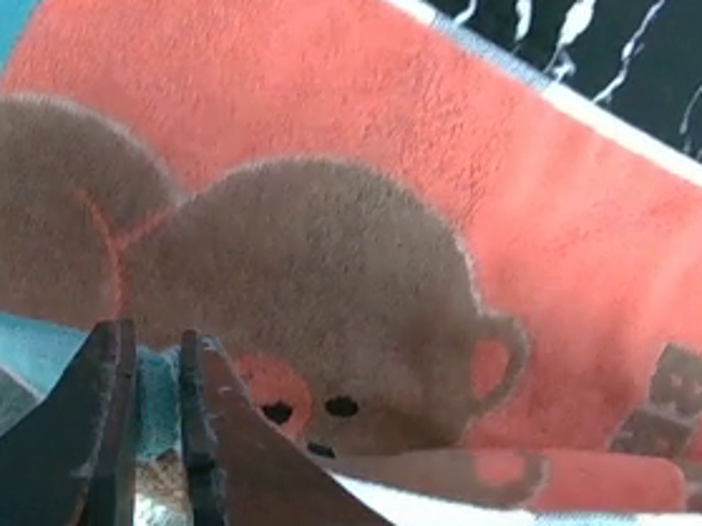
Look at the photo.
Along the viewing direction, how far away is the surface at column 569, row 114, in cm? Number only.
31.8

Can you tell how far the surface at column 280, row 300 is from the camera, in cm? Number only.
29.3

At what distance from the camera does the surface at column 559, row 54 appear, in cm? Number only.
30.8

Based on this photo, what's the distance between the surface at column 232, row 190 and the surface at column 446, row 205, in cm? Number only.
7.1

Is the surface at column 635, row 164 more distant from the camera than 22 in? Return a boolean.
false

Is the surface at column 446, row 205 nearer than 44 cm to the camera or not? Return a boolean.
true

